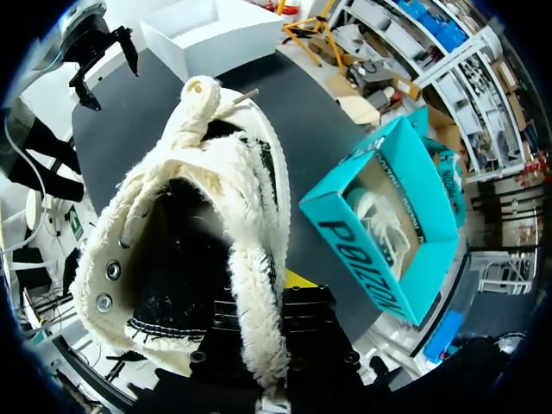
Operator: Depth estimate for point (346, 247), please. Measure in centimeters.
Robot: 32.3
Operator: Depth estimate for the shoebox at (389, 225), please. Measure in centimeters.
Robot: 33.8
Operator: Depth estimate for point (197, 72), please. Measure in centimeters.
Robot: 31.1
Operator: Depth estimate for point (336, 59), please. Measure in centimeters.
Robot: 136.8
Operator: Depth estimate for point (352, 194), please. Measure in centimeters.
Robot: 38.3
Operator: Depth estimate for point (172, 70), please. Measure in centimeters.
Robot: 34.3
